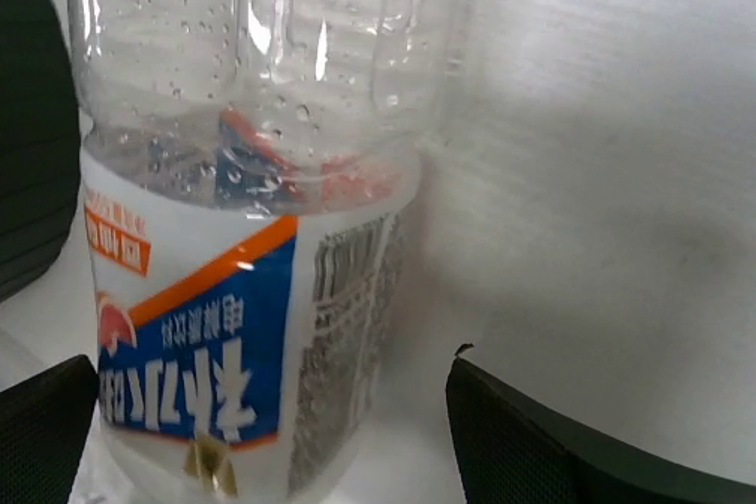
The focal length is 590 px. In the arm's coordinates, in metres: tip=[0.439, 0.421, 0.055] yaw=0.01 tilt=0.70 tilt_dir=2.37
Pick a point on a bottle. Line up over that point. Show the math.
Bottle: pixel (259, 75)
Spot straight below the gripper: (270, 370)
Error right in the image ≈ -0.023 m
Error up in the image ≈ 0.068 m
Image right, in the arm's axes = (cos(yaw), sin(yaw)) = (cos(0.01), sin(0.01)) = (1.000, 0.010)
Image up, in the arm's axes = (-sin(yaw), cos(yaw)) = (-0.010, 1.000)
Move = error right * image right + error up * image up = -0.023 * (1.000, 0.010) + 0.068 * (-0.010, 1.000) = (-0.024, 0.068) m
New position = tip + move = (0.439, 0.421) + (-0.024, 0.068) = (0.415, 0.489) m
Length of the move = sqrt((-0.024)^2 + 0.068^2) = 0.072 m
Lined up to begin with (within 0.02 m)? 0.072 >= 0.02, so no
